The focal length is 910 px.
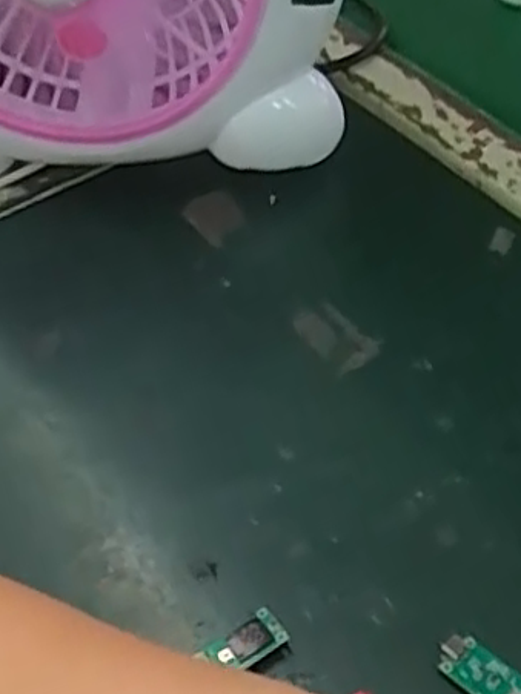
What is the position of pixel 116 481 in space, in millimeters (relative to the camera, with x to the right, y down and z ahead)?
(-62, 58, 393)

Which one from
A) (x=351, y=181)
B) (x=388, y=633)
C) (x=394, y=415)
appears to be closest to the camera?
(x=388, y=633)

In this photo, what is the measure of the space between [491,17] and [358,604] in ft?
1.455

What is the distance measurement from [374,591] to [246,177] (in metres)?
0.245

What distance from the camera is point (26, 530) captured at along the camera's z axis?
0.373 m

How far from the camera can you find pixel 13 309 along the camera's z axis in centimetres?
46.0

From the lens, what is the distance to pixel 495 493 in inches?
14.50

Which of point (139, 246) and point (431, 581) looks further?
point (139, 246)

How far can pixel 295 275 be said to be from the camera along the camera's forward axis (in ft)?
1.469

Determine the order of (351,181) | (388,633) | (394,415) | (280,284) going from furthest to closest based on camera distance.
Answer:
1. (351,181)
2. (280,284)
3. (394,415)
4. (388,633)

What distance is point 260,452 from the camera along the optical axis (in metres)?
0.387

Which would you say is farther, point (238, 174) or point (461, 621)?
point (238, 174)

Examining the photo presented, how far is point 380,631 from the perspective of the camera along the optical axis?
1.095 feet

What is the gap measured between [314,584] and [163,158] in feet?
0.840

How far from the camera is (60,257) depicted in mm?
486

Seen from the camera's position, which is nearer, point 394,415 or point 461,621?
point 461,621

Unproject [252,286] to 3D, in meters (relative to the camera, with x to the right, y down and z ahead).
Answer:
(-0.004, -0.030, 0.451)

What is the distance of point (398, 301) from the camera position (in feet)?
1.435

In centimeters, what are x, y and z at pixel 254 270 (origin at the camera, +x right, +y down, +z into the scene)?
(-0.3, -3.8, 45.7)

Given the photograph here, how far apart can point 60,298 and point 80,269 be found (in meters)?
0.023

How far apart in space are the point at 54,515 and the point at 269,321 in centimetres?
13.2

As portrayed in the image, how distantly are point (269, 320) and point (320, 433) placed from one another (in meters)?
0.069

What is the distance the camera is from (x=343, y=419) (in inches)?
15.51
